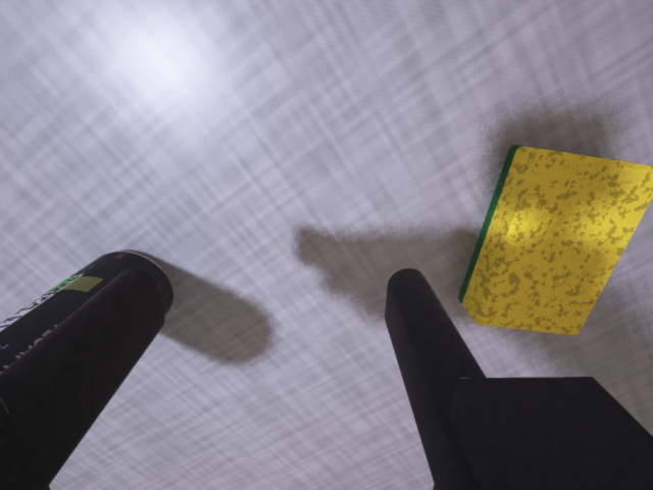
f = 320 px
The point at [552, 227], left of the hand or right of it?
Right, I think.

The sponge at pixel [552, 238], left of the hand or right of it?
Right, I think.

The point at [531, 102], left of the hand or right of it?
Right, I think.

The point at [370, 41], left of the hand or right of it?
Right, I think.

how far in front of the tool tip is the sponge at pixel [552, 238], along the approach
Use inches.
That'd be 2.5 inches.

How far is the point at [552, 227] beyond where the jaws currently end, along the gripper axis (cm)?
That'd be 6.3 centimetres.

